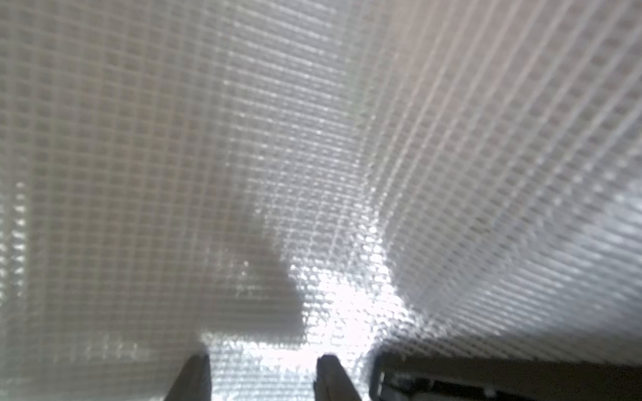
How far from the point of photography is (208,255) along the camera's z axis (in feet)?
0.258

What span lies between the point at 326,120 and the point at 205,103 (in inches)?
1.18

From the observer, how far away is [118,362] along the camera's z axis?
7.8 centimetres

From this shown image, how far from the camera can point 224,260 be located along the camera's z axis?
0.266ft

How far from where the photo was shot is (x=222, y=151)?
0.071 metres

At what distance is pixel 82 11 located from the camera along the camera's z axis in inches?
2.05

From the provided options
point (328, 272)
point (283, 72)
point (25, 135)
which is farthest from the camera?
point (328, 272)

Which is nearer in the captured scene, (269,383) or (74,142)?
(74,142)

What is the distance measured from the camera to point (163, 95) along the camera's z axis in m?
0.062

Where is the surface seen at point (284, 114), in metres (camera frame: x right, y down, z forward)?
(-0.009, -0.019, 0.077)

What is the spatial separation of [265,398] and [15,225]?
0.271 feet

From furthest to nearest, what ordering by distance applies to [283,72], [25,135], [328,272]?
[328,272], [283,72], [25,135]

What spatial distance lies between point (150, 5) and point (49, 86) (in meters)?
0.023

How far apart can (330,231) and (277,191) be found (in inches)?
0.87

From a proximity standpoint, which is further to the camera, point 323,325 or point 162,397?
point 323,325

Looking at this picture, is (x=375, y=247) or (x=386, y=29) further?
(x=375, y=247)

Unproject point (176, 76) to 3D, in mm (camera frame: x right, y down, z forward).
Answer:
(-29, -23, 63)

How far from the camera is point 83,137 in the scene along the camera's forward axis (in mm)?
56

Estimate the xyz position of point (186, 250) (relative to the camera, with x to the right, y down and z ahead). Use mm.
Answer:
(-31, 11, 75)

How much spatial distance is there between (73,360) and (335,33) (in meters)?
0.092

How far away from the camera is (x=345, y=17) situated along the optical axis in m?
0.073

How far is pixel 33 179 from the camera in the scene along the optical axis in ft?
0.180

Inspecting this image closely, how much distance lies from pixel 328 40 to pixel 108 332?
0.263 feet
